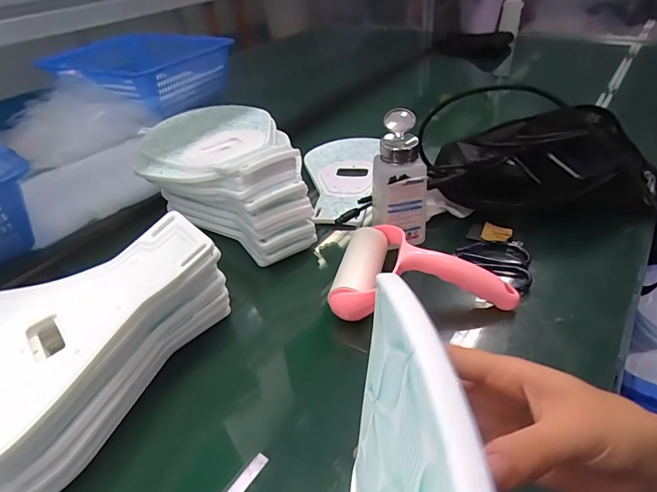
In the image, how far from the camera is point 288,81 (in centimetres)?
147.9

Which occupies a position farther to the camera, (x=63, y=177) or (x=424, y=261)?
(x=63, y=177)

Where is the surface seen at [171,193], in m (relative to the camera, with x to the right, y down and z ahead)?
(-0.207, -0.069, 0.538)

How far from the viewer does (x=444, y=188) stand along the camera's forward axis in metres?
0.50

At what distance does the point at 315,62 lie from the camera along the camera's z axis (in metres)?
1.33

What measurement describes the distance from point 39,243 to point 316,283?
37.6cm

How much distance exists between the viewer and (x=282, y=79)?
1.50 meters

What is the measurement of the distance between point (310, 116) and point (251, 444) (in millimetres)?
1165

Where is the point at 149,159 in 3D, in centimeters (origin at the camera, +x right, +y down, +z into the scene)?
(-22.4, -10.8, 50.9)

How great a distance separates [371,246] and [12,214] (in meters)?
0.44

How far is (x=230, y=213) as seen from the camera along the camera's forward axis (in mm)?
503

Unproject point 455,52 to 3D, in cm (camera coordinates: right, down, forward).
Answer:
(33.1, -50.7, 106.6)

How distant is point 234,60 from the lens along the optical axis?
1.45 metres

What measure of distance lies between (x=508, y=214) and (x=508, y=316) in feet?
0.46

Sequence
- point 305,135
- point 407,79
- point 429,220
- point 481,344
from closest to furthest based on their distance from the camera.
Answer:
point 481,344 → point 429,220 → point 407,79 → point 305,135

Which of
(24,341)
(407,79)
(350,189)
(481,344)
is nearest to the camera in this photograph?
(24,341)

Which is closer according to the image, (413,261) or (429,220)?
(413,261)

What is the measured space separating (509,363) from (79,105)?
0.84 meters

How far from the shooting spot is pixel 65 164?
0.72 metres

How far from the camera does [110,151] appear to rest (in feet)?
2.51

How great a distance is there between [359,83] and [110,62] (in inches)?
27.74

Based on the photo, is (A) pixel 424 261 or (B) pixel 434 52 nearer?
(A) pixel 424 261

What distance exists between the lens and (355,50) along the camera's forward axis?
1142 mm
